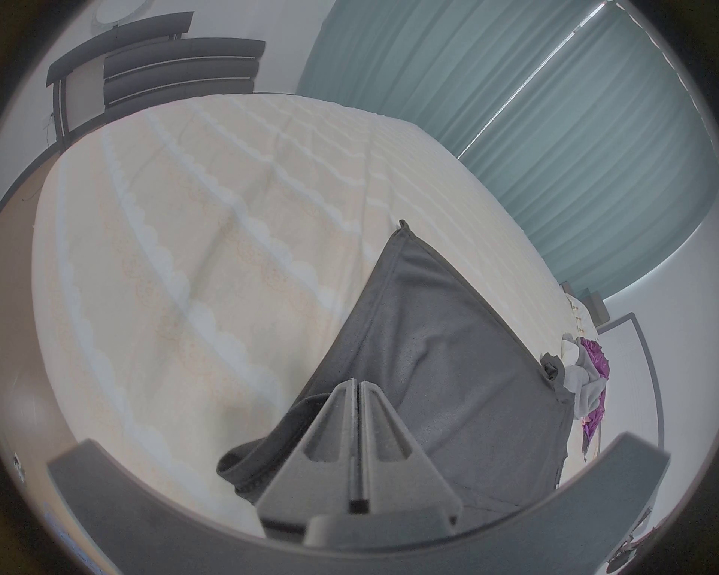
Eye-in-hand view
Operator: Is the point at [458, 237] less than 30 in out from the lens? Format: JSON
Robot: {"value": true}
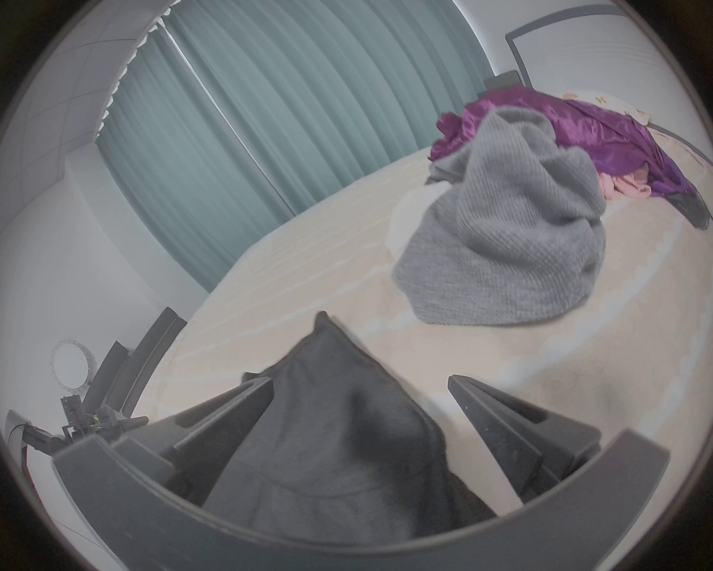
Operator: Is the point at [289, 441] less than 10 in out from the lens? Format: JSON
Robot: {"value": true}
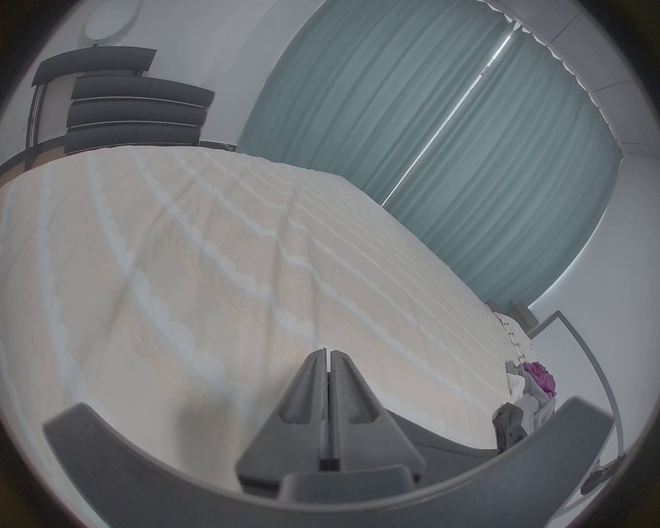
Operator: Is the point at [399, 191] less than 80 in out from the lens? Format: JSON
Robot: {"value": true}
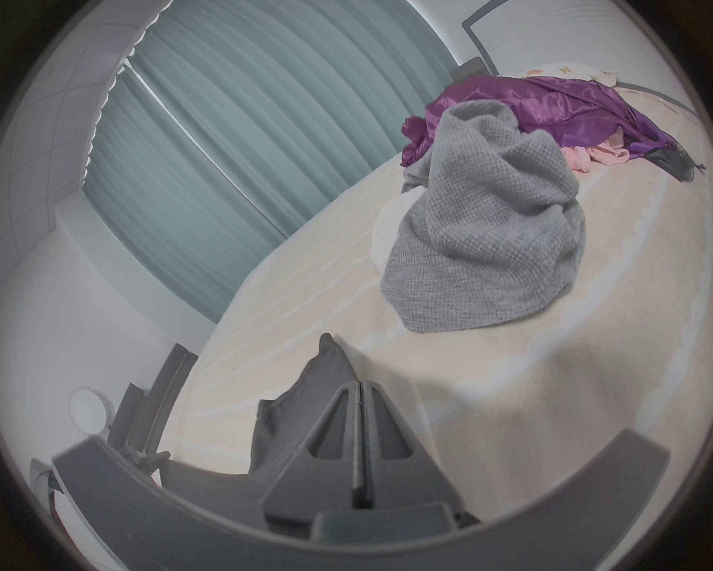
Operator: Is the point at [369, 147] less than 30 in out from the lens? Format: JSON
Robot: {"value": false}
